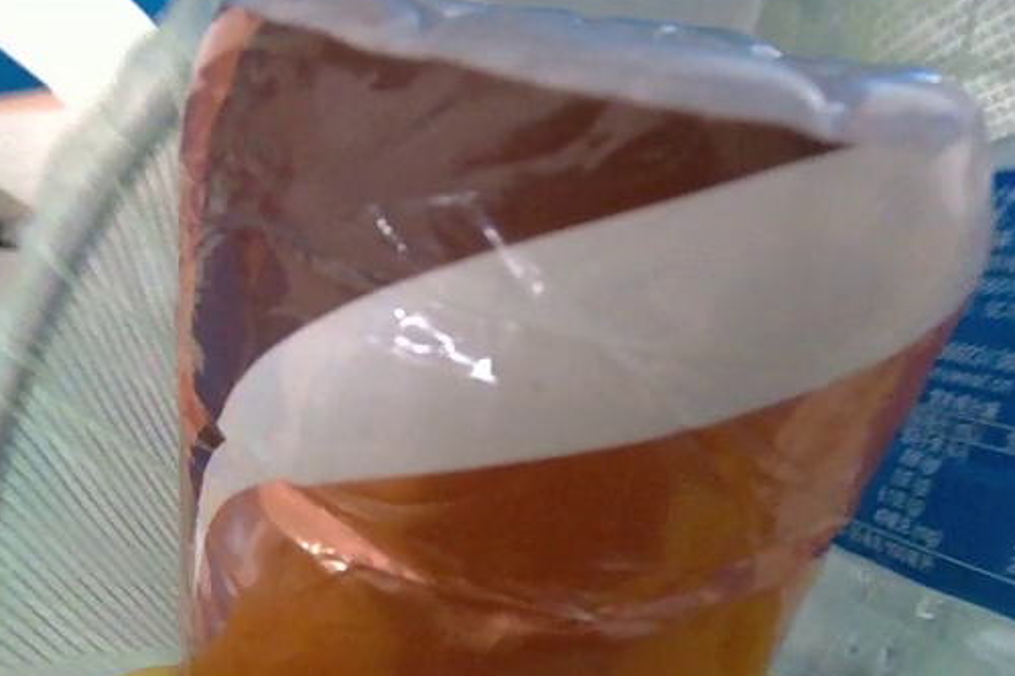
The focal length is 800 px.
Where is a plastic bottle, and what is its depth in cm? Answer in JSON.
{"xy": [540, 549], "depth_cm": 5.6}
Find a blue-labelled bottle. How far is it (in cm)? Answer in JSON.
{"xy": [987, 447], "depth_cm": 8.7}
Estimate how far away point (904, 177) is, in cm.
5.5
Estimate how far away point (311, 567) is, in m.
0.06
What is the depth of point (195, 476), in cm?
6.6
